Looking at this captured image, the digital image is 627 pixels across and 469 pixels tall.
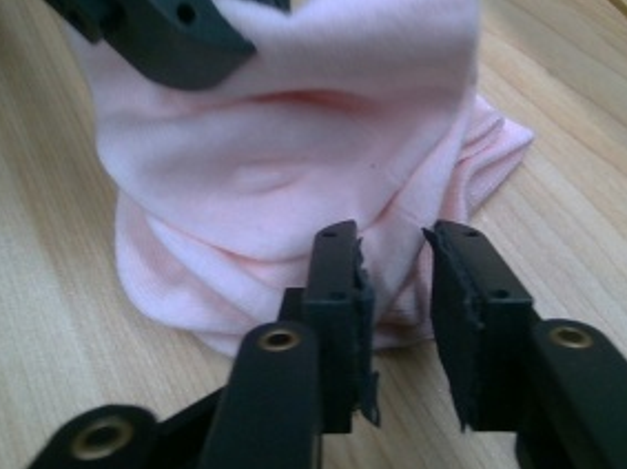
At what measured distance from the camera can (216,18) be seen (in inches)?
2.95

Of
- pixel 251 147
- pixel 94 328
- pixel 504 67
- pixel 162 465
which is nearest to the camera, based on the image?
pixel 162 465

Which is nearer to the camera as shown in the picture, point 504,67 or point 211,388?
point 211,388

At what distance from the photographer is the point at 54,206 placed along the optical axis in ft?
0.429

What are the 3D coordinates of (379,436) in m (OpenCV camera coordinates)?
(0.015, 0.044, 0.105)

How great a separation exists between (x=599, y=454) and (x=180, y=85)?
0.077 m

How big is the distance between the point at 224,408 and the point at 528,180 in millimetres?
109

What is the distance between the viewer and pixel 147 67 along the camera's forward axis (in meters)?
0.080

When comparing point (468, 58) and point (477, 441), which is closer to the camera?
point (468, 58)

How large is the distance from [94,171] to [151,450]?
101 millimetres

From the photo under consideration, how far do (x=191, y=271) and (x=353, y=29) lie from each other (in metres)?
0.055

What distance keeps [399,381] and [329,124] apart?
0.060m

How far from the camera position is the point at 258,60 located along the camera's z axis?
7.9 centimetres

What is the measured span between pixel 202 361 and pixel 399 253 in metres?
0.049

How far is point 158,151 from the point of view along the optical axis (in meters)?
0.094

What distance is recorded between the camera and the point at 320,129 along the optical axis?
0.093 meters

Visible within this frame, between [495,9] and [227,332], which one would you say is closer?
[227,332]

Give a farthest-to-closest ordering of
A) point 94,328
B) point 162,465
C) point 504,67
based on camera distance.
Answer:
point 504,67
point 94,328
point 162,465

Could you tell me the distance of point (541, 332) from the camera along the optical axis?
0.062 m

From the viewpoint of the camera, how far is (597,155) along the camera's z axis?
13.2 centimetres

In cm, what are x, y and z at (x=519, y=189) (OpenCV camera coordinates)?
(5.7, -1.2, 12.8)

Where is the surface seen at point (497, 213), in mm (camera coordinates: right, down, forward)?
(49, -6, 125)

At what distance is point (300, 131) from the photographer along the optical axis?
0.095 metres
